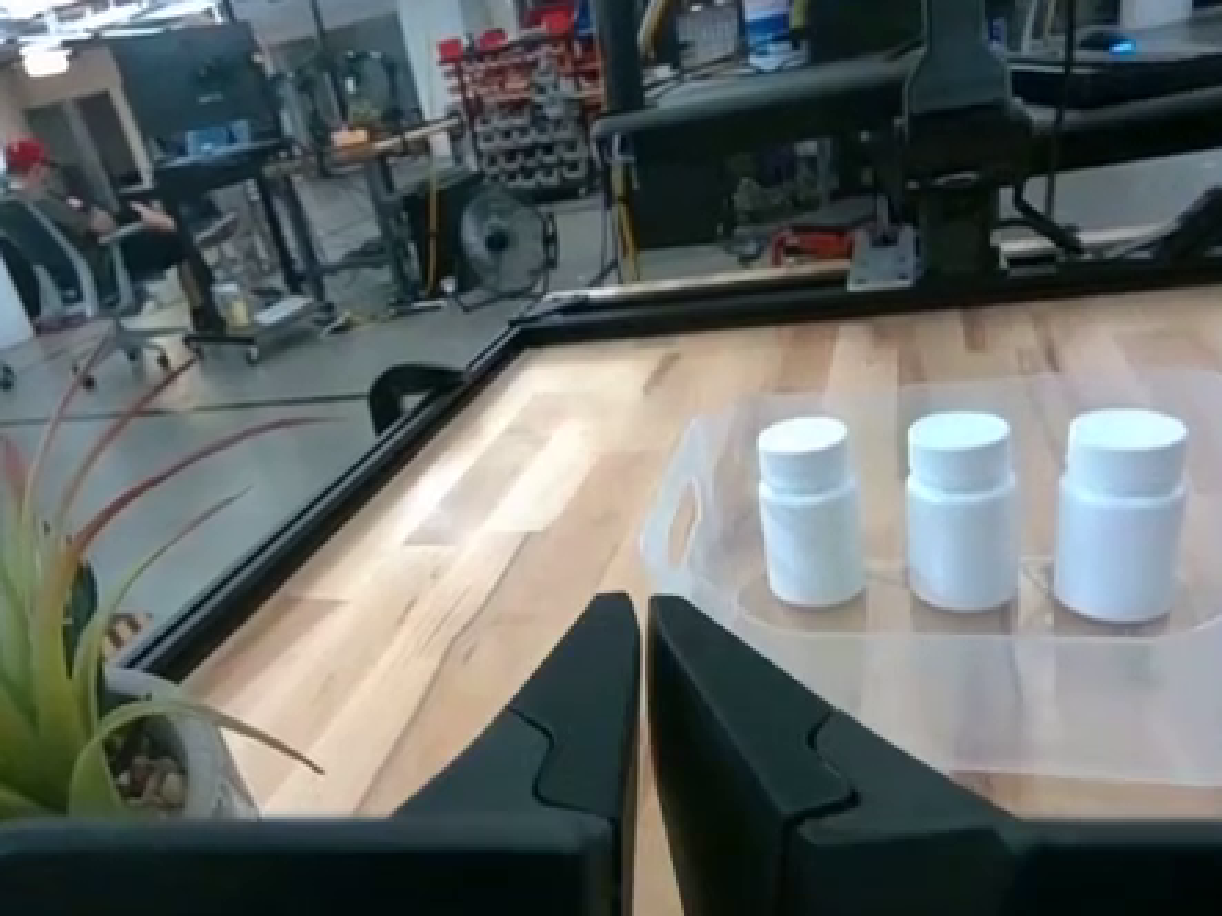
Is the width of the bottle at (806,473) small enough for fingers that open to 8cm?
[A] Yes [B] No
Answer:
[A]
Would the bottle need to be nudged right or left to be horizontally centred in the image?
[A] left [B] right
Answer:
[A]
